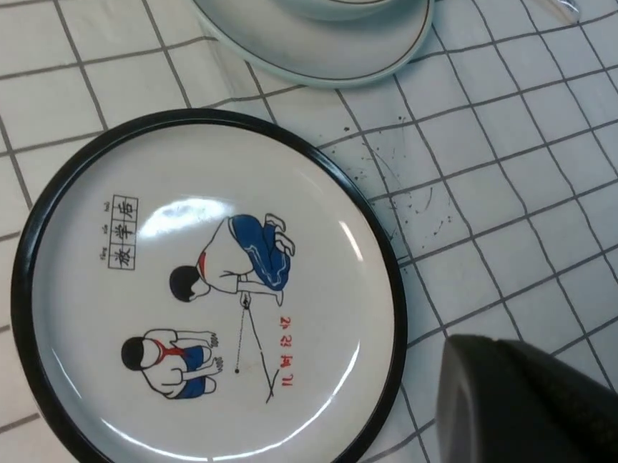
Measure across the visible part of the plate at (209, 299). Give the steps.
Actual size ~ 18.8 cm
Edge pixels: (12, 285), (402, 287)
Apparent size = sqrt((402 - 12)**2 + (287 - 285)**2) = 390 px
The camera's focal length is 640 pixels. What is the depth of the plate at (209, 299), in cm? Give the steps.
Depth = focal length * actual size / apparent size = 640 * 18.8 / 390 = 30.9 cm
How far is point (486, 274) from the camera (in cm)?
37.9
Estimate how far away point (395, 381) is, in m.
0.32
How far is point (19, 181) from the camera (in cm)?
30.5
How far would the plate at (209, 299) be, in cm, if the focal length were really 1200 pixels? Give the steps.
Depth = focal length * actual size / apparent size = 1200 * 18.8 / 390 = 57.8 cm
